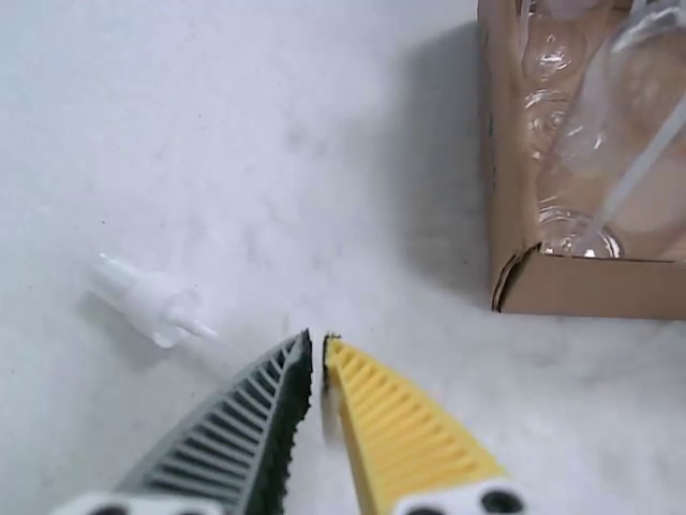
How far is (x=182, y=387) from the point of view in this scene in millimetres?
179

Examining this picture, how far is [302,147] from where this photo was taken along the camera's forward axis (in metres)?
0.218

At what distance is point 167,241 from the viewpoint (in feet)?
0.663

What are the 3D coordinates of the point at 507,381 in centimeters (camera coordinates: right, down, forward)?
(6.3, 4.5, 17.4)

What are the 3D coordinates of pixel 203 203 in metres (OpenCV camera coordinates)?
(-0.055, -0.021, 0.209)

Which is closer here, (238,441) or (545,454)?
(238,441)

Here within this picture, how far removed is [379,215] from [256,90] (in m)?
0.088

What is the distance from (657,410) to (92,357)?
202mm

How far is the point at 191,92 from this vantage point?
23.5 centimetres

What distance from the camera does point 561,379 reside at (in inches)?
6.66

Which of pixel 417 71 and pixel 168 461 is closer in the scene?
pixel 168 461

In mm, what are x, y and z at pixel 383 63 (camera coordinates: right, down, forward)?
(25, -91, 235)

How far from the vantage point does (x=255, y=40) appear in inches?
9.68

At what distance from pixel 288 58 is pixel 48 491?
20.5cm

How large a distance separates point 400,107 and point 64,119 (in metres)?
0.158

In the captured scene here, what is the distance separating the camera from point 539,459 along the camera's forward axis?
6.43 inches

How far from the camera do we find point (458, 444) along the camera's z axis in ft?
0.322

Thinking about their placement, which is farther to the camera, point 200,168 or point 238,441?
point 200,168

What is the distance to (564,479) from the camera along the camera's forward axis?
0.161 m

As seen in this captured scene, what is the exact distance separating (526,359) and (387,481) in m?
0.106

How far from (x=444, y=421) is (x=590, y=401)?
0.302 ft

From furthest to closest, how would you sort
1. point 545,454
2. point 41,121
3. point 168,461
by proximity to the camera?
point 41,121 > point 545,454 > point 168,461

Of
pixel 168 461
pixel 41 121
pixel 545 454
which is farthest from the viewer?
pixel 41 121
